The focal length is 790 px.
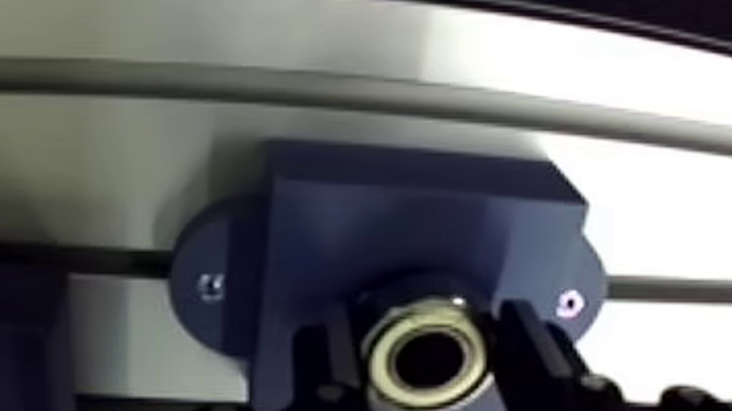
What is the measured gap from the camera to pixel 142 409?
22.3 cm

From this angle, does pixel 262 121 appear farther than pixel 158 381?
No

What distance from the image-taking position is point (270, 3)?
173mm

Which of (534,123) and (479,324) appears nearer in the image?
(479,324)

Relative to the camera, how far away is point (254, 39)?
0.578 feet

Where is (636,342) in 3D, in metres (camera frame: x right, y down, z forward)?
(0.087, 0.042, 0.237)

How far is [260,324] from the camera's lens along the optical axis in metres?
0.181

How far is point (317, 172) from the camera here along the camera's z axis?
173mm

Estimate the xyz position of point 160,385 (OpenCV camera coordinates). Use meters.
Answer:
(-0.059, 0.052, 0.216)

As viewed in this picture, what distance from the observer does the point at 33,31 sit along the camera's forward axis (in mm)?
166

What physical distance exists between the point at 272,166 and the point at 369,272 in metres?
0.033

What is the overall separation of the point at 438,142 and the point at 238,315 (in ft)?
0.219

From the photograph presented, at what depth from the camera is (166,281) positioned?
0.662 ft

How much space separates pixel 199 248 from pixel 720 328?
0.560ft

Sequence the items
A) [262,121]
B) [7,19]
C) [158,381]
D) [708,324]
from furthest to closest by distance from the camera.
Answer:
[708,324]
[158,381]
[262,121]
[7,19]

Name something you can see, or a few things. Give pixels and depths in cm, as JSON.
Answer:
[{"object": "housing", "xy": [420, 215], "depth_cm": 17.6}, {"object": "slotted table", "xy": [1, 129], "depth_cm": 17.5}]

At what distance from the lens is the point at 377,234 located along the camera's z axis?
176mm

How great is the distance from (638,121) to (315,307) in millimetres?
103
